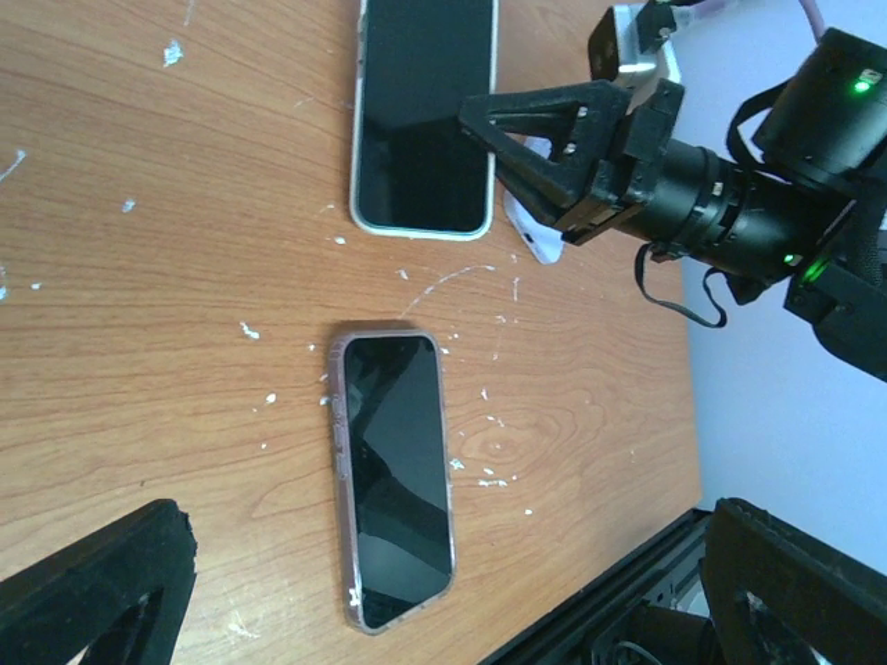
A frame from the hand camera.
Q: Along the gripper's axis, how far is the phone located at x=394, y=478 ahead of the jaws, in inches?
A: Approximately 6.2 in
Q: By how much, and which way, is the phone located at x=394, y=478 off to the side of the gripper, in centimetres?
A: Left 2.7 cm
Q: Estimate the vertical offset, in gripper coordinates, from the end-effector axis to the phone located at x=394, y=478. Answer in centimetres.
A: Down 11.8 cm
